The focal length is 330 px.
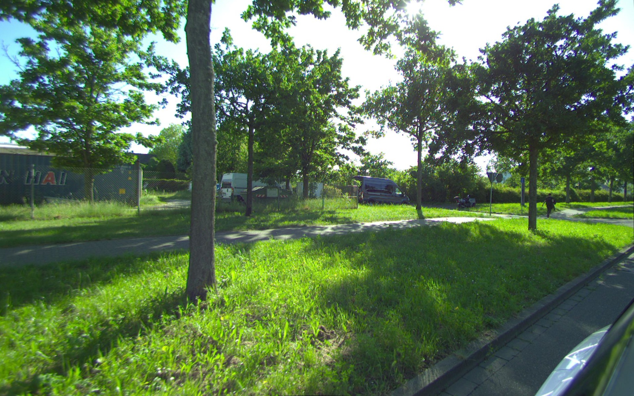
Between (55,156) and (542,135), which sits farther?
(55,156)

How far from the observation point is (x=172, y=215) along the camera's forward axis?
40.5 feet

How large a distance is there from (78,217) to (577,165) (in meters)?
50.3

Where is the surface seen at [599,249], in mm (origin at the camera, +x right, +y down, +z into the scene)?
(7260, 1345, 8299)

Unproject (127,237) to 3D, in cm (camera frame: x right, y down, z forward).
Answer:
(-446, 100, 790)

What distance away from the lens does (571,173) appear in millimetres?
39596

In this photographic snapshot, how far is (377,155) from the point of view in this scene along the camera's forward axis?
4772 cm

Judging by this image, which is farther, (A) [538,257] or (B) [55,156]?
(B) [55,156]

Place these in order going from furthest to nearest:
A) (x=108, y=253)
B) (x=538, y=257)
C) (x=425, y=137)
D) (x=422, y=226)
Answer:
(x=425, y=137) → (x=422, y=226) → (x=538, y=257) → (x=108, y=253)

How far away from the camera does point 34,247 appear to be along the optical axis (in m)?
6.44

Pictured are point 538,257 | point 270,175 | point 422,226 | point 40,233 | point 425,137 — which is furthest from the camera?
point 425,137

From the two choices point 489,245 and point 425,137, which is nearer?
point 489,245

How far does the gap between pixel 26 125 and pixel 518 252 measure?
1641 centimetres

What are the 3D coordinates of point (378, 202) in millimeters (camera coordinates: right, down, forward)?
(4750, 563, 23657)

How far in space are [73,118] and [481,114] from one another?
1425cm

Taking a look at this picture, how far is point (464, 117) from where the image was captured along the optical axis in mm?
13422

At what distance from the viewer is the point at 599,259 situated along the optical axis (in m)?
7.06

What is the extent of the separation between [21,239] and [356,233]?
303 inches

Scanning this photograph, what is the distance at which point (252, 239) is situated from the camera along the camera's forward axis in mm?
8192

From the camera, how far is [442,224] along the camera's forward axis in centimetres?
1157

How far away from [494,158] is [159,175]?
5367cm

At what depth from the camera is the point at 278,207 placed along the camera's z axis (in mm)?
17712

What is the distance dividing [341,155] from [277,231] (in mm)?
11060
